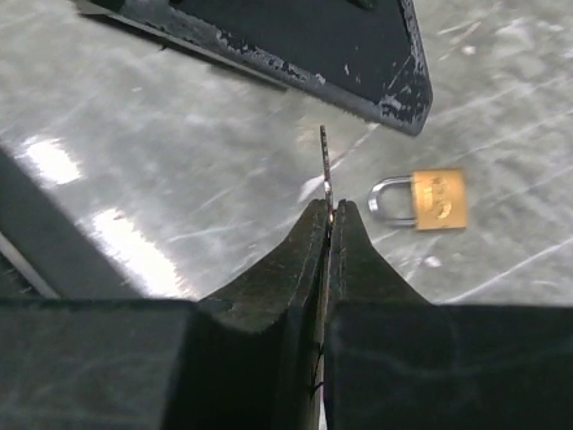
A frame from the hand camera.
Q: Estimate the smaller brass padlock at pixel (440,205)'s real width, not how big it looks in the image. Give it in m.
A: 0.035 metres
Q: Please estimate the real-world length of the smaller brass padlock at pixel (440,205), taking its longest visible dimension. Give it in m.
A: 0.059 metres
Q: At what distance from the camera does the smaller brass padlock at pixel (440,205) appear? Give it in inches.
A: 12.1 inches
